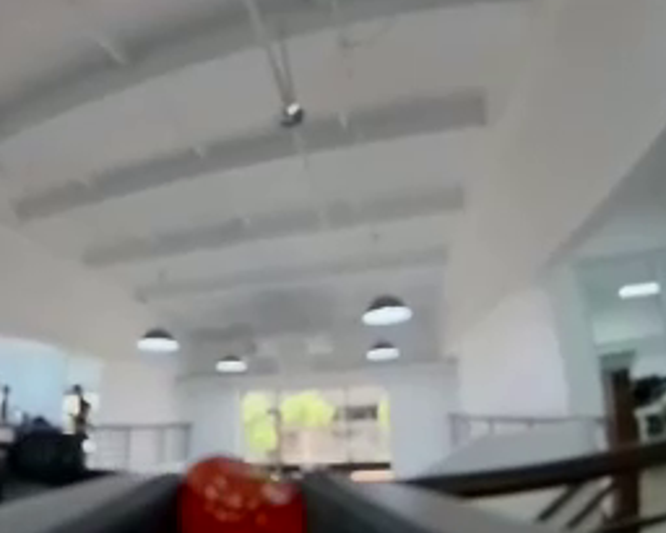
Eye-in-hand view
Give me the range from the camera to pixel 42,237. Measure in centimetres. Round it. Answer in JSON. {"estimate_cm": 489}
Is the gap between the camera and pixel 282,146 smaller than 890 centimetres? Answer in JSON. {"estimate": true}
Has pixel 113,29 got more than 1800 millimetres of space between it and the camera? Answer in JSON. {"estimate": true}
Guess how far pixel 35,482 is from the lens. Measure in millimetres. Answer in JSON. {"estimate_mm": 936}
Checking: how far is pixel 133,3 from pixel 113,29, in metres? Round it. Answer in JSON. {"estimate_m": 0.29}
